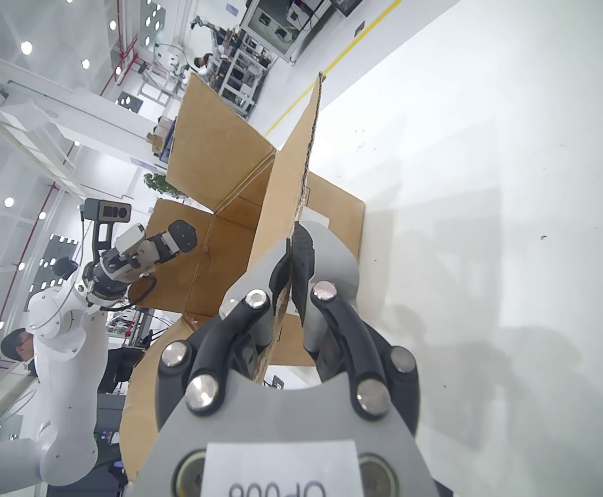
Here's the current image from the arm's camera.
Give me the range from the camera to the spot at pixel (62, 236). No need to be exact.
21 ft.
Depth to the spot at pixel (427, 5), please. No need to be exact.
The camera is 4 ft from the spot at pixel (427, 5).
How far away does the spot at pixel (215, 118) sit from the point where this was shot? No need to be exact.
It's 1 ft away.
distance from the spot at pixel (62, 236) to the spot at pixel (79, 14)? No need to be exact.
approx 19 ft
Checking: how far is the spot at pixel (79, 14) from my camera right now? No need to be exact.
About 14 ft.
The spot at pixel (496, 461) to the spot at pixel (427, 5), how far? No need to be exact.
Just about 7 ft.
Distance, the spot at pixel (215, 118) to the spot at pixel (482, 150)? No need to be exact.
1 ft
